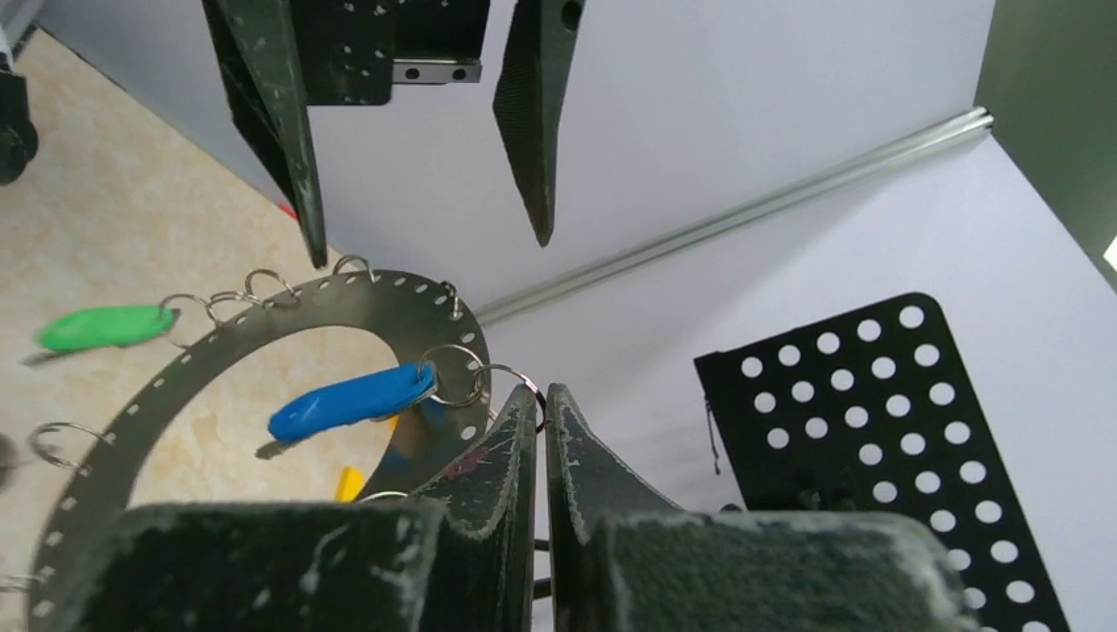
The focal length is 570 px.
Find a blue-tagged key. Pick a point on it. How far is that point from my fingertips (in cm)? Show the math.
Where the fingertips would meet: at (543, 398), depth: about 14.9 cm
Blue-tagged key: at (374, 395), depth: about 14.7 cm
Ahead = object depth - fingertip depth = 14.7 - 14.9 = -0.2 cm
Right of the fingertips: about -4.4 cm
Down from the fingertips: about -0.1 cm
Straight-line distance = sqrt(ahead^2 + right^2 + down^2) = sqrt((-0.2)^2 + (-4.4)^2 + (-0.1)^2) = 4.4 cm
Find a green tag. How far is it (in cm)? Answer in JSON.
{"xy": [121, 325], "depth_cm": 49.5}
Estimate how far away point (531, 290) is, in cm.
106.0
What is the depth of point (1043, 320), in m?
0.720
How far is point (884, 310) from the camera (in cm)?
60.5
